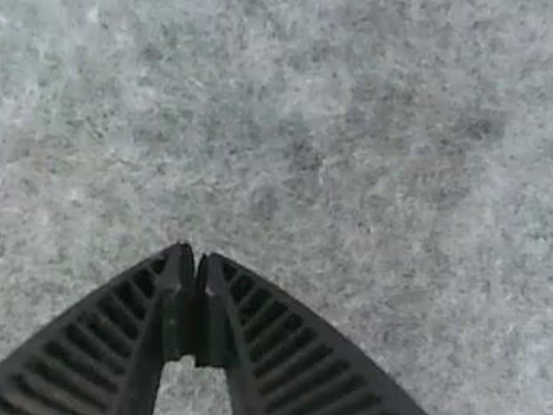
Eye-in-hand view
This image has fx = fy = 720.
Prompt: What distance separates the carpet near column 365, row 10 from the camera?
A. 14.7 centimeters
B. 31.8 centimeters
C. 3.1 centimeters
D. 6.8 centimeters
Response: A. 14.7 centimeters

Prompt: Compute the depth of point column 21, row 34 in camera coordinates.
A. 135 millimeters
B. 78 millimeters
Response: A. 135 millimeters

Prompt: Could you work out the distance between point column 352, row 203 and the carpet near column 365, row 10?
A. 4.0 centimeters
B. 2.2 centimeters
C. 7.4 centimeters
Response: A. 4.0 centimeters

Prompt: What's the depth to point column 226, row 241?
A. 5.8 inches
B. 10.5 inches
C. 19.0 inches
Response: A. 5.8 inches

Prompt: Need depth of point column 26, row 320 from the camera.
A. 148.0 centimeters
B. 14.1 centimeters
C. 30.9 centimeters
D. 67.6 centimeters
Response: B. 14.1 centimeters

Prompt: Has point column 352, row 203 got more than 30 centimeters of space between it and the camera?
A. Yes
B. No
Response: B. No

